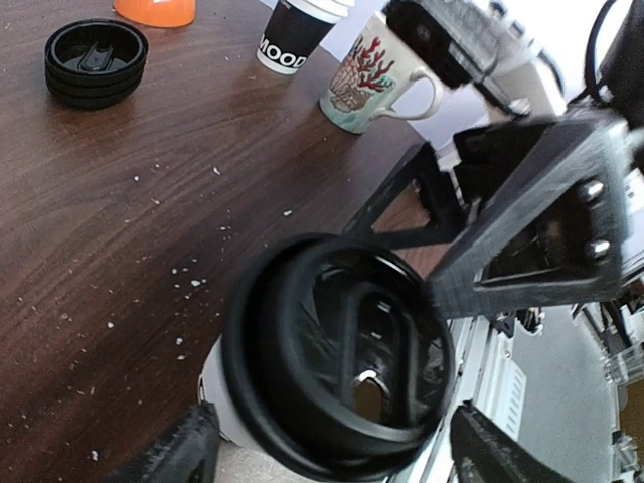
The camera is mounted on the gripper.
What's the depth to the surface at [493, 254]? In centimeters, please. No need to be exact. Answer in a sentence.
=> The distance from the camera to the surface at [493, 254] is 9 cm.
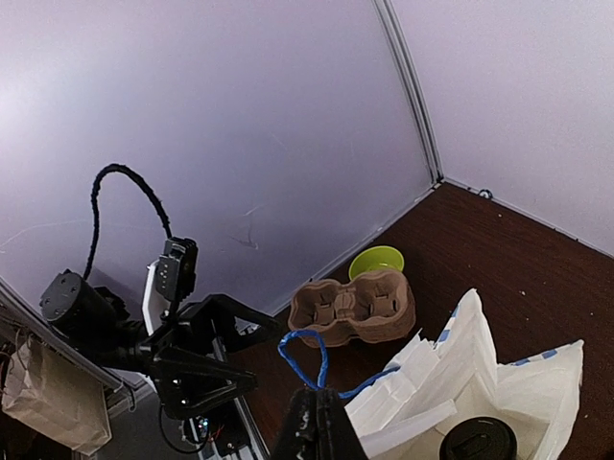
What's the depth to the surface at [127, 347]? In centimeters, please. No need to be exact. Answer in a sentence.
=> The distance from the camera to the surface at [127, 347] is 27 cm.
